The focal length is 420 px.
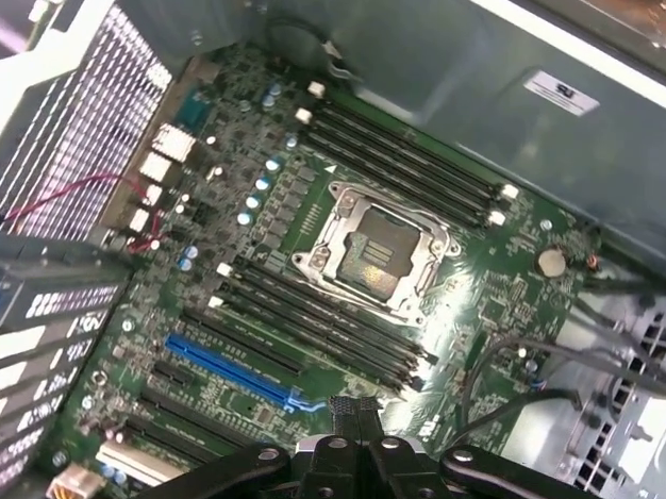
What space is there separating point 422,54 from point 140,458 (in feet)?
0.983

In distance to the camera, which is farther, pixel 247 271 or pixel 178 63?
pixel 247 271

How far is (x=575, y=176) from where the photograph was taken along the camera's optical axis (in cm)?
25.3

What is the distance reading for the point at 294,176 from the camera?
292 millimetres

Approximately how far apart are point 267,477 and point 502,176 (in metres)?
0.266

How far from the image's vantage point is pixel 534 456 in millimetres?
306

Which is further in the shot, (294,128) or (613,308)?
(613,308)

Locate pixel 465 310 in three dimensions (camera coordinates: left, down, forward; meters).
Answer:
(-0.093, 0.043, 0.294)

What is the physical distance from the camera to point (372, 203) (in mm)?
288

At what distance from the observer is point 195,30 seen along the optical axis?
220mm

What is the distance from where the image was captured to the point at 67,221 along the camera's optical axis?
222 mm

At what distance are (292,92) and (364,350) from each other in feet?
0.614

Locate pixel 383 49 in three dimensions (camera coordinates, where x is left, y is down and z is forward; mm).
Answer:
(-28, -109, 230)

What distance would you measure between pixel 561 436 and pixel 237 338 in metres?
0.249

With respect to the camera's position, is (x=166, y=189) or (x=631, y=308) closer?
(x=166, y=189)

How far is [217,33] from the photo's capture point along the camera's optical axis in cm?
22.9

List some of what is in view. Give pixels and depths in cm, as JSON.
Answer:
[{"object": "socket", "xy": [372, 252], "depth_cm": 29.1}, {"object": "motherboard", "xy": [504, 304], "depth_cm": 29.6}]

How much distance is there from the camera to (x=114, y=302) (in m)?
0.278
